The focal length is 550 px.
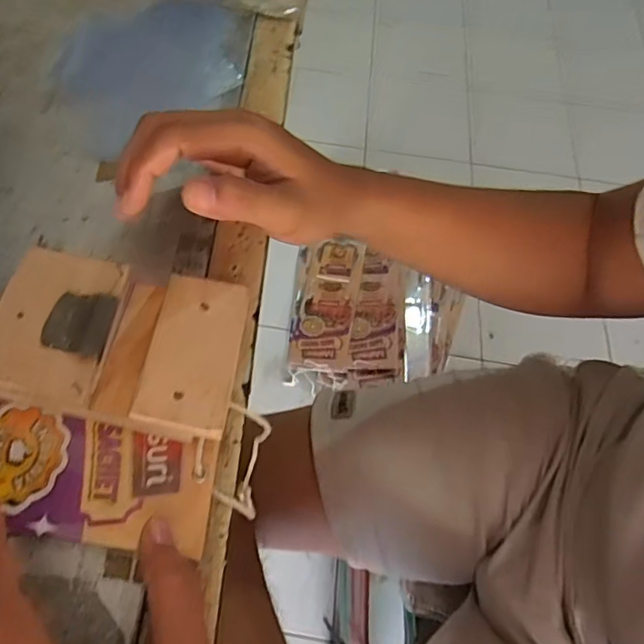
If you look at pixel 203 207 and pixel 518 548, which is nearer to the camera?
pixel 203 207

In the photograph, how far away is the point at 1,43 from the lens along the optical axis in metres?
0.390

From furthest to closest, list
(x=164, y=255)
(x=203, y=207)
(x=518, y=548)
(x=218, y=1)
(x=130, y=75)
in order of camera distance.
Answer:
(x=518, y=548), (x=218, y=1), (x=130, y=75), (x=164, y=255), (x=203, y=207)

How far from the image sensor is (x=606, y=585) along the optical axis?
43.1cm

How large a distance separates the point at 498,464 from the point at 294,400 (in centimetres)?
80.0

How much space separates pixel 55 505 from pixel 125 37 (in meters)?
0.344

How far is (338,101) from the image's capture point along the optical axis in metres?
1.934

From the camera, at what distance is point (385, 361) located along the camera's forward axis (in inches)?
49.62

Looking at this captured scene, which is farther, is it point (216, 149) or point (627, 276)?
point (627, 276)

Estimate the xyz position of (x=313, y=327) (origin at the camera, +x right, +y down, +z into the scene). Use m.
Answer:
(-0.036, 0.004, 1.298)

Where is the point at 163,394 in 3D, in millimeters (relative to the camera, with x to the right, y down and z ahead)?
(-80, 34, 262)

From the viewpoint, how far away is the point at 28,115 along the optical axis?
36.5 centimetres

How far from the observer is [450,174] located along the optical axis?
165.7 cm

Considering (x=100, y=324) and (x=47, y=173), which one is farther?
(x=47, y=173)

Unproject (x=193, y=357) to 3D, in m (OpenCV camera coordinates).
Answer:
(-0.068, 0.016, 0.273)

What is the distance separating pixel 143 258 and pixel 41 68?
18.7 cm

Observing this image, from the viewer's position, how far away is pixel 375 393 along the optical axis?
0.596 metres

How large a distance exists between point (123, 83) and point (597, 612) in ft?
1.657

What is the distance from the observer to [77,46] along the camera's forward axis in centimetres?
38.8

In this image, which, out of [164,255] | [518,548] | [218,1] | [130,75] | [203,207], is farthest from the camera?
[518,548]

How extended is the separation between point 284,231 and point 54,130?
199 millimetres

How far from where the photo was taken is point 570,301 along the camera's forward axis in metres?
0.474

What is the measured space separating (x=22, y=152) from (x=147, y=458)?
0.770 feet
